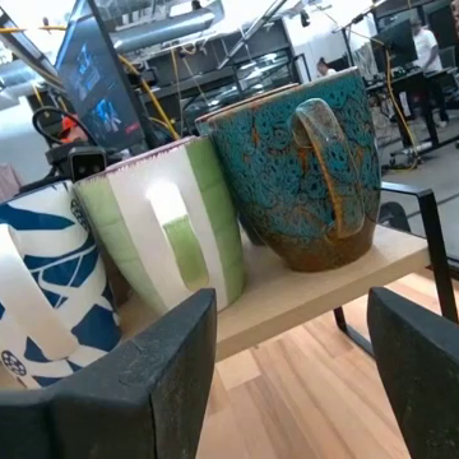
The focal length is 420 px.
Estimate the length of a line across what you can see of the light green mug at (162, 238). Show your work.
True span ≈ 8.1 cm
Edge pixels: (112, 257), (235, 212)
Apparent span = √((235 - 112)² + (257 - 212)²) = 131 px
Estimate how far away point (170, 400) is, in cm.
6.7
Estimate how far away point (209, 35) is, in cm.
421.8
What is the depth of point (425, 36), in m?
3.54
